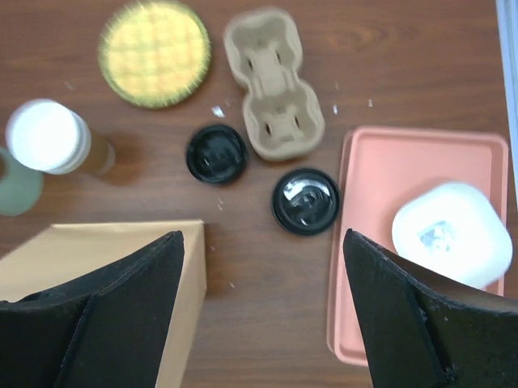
Question: Which edge of the photo, right or left, is the pink tray located at (388, 154) nearer to?
Answer: right

Question: In a mirror-image copy of this picture, where would the loose lid located at (216, 154) be relative to the coffee located at (307, 201): right or left?
Answer: right

Question: Splitting the picture with one vertical line so the coffee located at (307, 201) and the loose lid located at (216, 154) land on different sides, which side gets the coffee located at (307, 201): left or right?
Answer: right

